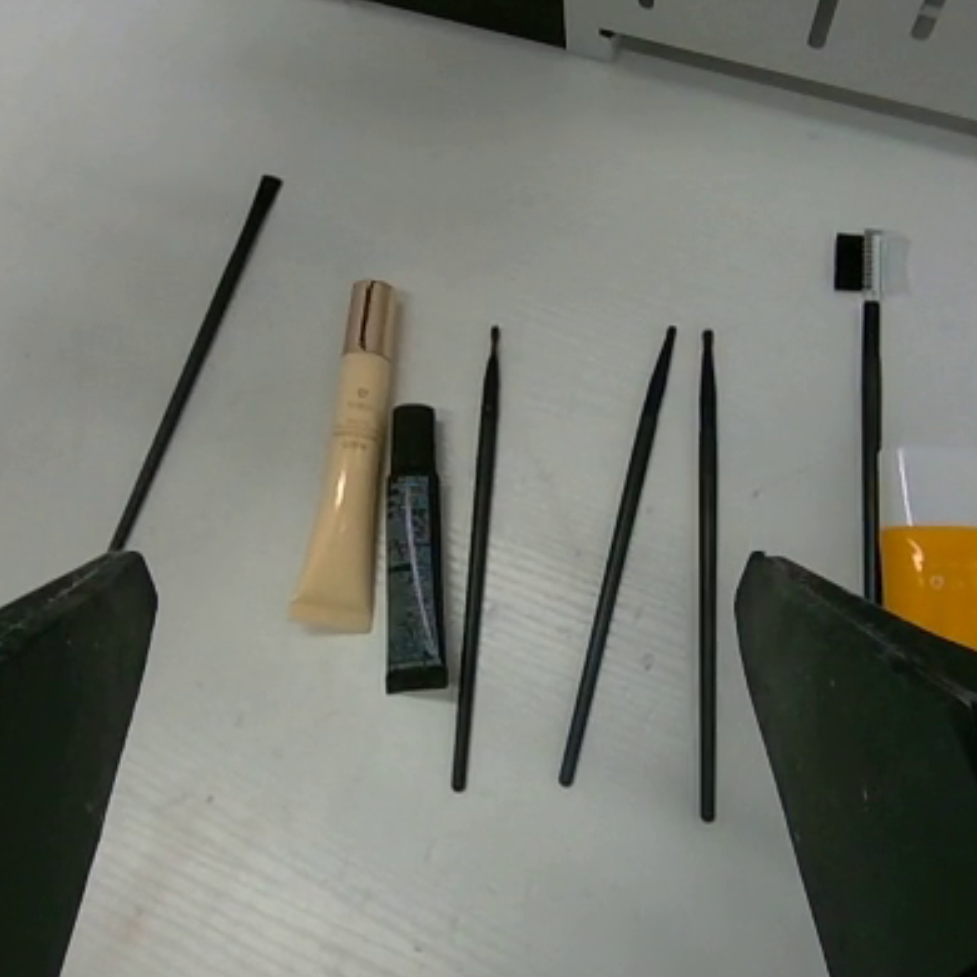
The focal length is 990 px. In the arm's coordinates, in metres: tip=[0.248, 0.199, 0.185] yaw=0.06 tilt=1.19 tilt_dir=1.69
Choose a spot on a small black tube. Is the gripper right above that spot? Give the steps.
Small black tube: at (414, 547)
Where the gripper would land: (534, 681)
Error right in the picture ~ -0.038 m
Error up in the picture ~ 0.042 m
Picture right, in the arm's axes = (cos(yaw), sin(yaw)) = (cos(0.06), sin(0.06)) = (0.998, 0.060)
Picture up, in the arm's axes = (-sin(yaw), cos(yaw)) = (-0.060, 0.998)
Move = error right * picture right + error up * picture up = -0.038 * (0.998, 0.060) + 0.042 * (-0.060, 0.998) = (-0.040, 0.040) m
Target = tip + move = (0.248, 0.199) + (-0.040, 0.040) = (0.208, 0.239) m
Length of the move = sqrt((-0.040)**2 + 0.040**2) = 0.057 m
Lined up (within 0.02 m)? 0.057 >= 0.02, so no
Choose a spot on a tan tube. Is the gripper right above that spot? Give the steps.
Tan tube: at (344, 467)
Where the gripper would land: (534, 681)
Error right in the picture ~ -0.063 m
Error up in the picture ~ 0.071 m
Picture right, in the arm's axes = (cos(yaw), sin(yaw)) = (cos(0.06), sin(0.06)) = (0.998, 0.060)
Picture up, in the arm's axes = (-sin(yaw), cos(yaw)) = (-0.060, 0.998)
Move = error right * picture right + error up * picture up = -0.063 * (0.998, 0.060) + 0.071 * (-0.060, 0.998) = (-0.067, 0.067) m
Target = tip + move = (0.248, 0.199) + (-0.067, 0.067) = (0.181, 0.266) m
Length of the move = sqrt((-0.067)**2 + 0.067**2) = 0.095 m
Lined up (within 0.02 m)? 0.095 >= 0.02, so no
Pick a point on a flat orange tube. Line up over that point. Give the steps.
Flat orange tube: at (948, 562)
Where the gripper would land: (534, 681)
Error right in the picture ~ 0.127 m
Error up in the picture ~ 0.031 m
Picture right, in the arm's axes = (cos(yaw), sin(yaw)) = (cos(0.06), sin(0.06)) = (0.998, 0.060)
Picture up, in the arm's axes = (-sin(yaw), cos(yaw)) = (-0.060, 0.998)
Move = error right * picture right + error up * picture up = 0.127 * (0.998, 0.060) + 0.031 * (-0.060, 0.998) = (0.125, 0.039) m
Target = tip + move = (0.248, 0.199) + (0.125, 0.039) = (0.373, 0.238) m
Length of the move = sqrt(0.125**2 + 0.039**2) = 0.131 m
Already lined up (within 0.02 m)? 0.131 >= 0.02, so no
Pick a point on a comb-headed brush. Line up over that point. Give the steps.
Comb-headed brush: at (870, 417)
Where the gripper would land: (534, 681)
Error right in the picture ~ 0.115 m
Error up in the picture ~ 0.084 m
Picture right, in the arm's axes = (cos(yaw), sin(yaw)) = (cos(0.06), sin(0.06)) = (0.998, 0.060)
Picture up, in the arm's axes = (-sin(yaw), cos(yaw)) = (-0.060, 0.998)
Move = error right * picture right + error up * picture up = 0.115 * (0.998, 0.060) + 0.084 * (-0.060, 0.998) = (0.110, 0.091) m
Target = tip + move = (0.248, 0.199) + (0.110, 0.091) = (0.358, 0.290) m
Length of the move = sqrt(0.110**2 + 0.091**2) = 0.143 m
Already lined up (within 0.02 m)? 0.143 >= 0.02, so no
